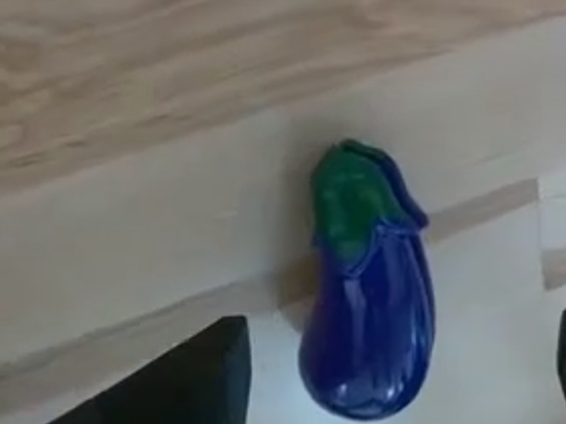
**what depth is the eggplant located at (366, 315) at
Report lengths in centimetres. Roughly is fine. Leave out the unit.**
16

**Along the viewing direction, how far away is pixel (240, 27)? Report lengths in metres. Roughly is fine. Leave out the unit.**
0.15

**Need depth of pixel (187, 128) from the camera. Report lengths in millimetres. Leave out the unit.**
158

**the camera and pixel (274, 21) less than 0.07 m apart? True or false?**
False.

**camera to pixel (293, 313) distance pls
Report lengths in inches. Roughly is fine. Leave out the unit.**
7

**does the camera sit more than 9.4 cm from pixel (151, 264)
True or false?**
True.

